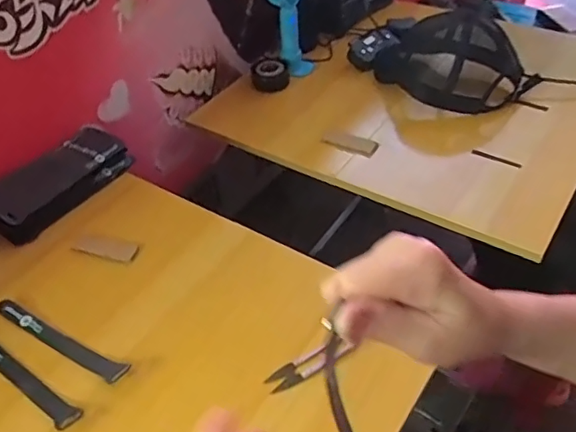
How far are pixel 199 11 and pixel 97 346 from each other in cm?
59.6

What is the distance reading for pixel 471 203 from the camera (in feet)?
2.702

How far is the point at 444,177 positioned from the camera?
2.740 feet

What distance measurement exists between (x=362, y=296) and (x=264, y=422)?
26.7 centimetres

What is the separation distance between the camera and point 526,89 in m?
0.943

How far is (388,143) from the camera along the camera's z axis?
889mm

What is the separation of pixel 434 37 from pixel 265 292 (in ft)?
2.086

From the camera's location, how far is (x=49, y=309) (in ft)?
1.947

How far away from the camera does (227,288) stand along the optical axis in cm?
60.7

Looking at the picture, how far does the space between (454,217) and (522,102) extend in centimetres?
25.8

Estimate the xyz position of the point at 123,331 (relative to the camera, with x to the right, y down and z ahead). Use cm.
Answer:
(-18.1, 12.8, 57.5)

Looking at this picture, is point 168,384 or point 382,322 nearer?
point 382,322

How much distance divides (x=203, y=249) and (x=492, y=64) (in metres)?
0.665

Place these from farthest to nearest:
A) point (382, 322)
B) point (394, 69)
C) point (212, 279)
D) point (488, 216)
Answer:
point (394, 69), point (488, 216), point (212, 279), point (382, 322)

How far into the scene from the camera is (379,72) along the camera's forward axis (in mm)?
978

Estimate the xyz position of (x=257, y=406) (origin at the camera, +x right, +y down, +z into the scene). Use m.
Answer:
(-0.029, 0.184, 0.503)

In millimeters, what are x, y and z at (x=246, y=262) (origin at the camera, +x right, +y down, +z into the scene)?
(-50, 57, 631)

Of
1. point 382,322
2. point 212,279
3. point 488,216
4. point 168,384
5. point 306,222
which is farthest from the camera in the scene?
point 306,222

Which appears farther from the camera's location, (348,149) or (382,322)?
(348,149)

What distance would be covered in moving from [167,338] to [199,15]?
1.914 ft

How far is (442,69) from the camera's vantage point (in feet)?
3.492

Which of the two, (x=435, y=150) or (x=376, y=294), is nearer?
(x=376, y=294)

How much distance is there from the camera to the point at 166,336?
56.8 cm
